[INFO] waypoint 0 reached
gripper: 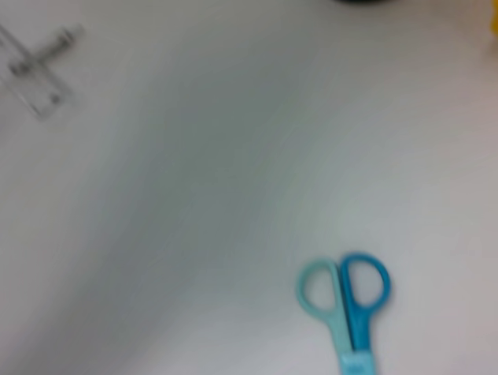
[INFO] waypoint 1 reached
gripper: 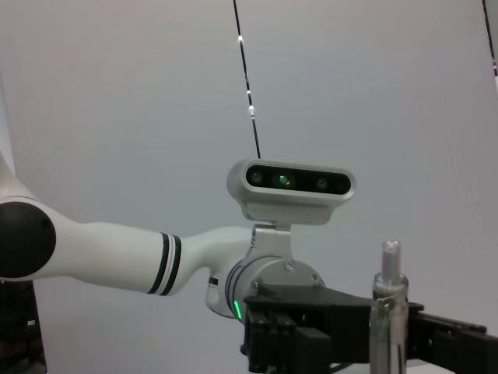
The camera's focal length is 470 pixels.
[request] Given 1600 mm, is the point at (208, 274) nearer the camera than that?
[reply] Yes.
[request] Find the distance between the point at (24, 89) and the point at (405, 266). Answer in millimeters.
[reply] 681
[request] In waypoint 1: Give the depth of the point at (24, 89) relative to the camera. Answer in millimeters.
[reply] 765
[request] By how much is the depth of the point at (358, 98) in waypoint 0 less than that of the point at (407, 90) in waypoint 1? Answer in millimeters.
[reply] 461
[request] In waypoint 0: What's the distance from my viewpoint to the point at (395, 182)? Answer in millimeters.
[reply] 290
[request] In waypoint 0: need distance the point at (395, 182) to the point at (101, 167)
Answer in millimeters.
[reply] 203
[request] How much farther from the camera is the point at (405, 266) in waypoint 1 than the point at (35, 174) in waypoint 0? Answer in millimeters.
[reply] 421
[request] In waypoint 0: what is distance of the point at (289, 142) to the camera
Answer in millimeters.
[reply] 315
